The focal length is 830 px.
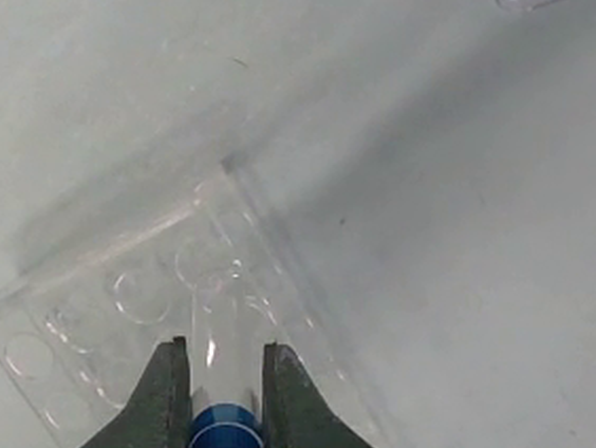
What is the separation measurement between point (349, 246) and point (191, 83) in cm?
6.3

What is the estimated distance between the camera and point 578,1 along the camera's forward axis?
0.702 feet

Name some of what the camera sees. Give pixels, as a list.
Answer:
- clear tube rack (106, 320)

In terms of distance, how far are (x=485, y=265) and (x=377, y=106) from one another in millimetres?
54

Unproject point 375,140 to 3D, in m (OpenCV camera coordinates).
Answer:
(0.021, -0.022, 0.228)

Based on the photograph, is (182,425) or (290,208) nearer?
(182,425)

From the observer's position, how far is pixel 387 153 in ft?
0.75

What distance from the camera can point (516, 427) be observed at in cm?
24.8

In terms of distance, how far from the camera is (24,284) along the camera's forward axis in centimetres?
24.9

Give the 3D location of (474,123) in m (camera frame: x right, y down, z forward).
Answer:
(0.046, -0.026, 0.225)

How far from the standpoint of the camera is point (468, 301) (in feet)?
0.78

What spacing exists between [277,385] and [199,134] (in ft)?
0.41

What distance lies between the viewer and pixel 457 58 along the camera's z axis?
22.0 centimetres

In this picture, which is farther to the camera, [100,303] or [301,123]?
[100,303]

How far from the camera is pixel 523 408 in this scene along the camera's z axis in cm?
24.6

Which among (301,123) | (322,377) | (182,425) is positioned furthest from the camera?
(322,377)

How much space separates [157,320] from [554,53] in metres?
0.13

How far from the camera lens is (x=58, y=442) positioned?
26.4 centimetres
